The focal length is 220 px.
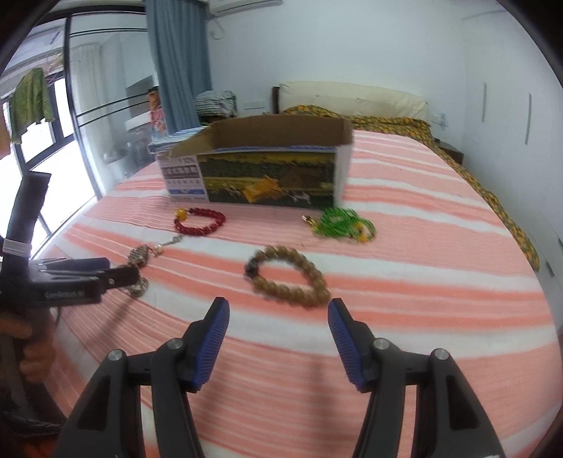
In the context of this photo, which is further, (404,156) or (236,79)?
(236,79)

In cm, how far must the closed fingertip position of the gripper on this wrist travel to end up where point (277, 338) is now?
3.9

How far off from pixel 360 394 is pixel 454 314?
11.3 cm

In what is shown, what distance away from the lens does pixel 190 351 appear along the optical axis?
7.1cm

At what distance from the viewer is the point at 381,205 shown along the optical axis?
273 mm

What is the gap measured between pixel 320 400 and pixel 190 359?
0.093 meters

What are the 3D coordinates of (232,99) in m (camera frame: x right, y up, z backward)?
(-0.537, 1.714, -2.124)

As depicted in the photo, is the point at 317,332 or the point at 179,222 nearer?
the point at 317,332

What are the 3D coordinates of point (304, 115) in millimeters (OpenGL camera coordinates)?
(53, 245, -360)

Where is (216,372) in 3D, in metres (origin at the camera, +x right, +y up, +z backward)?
(-0.043, -0.091, -0.129)

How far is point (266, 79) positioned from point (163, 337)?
2676 millimetres

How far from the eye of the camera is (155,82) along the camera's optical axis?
4.727 feet

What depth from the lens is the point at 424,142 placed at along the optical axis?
1553 millimetres

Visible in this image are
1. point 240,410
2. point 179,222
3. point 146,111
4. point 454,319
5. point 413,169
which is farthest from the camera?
point 146,111

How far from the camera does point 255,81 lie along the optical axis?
201.0cm

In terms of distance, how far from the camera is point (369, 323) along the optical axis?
150mm

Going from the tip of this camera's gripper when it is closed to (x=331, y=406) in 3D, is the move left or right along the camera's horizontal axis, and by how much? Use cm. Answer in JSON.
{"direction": "right", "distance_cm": 3.4}

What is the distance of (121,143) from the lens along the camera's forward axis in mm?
2132

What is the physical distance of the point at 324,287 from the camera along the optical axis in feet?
0.571

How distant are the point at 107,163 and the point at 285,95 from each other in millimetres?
2492

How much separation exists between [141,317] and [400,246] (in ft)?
0.898

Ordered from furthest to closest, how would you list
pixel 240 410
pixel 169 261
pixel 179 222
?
pixel 179 222 → pixel 169 261 → pixel 240 410

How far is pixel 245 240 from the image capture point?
0.240 m

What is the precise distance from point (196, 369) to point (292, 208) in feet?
0.788

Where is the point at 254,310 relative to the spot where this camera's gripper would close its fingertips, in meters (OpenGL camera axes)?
(-0.019, -0.018, -0.041)

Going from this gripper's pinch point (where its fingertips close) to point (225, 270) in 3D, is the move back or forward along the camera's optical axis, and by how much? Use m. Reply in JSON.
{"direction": "forward", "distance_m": 0.078}

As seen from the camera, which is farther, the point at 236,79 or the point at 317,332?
the point at 236,79
